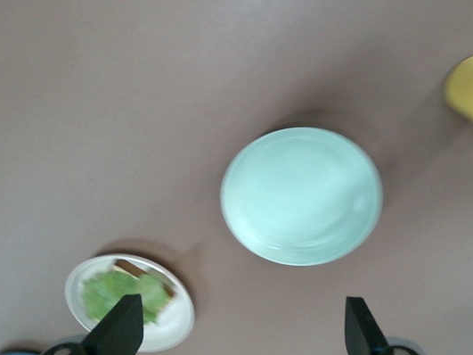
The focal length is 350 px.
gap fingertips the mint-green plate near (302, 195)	30.1 cm.
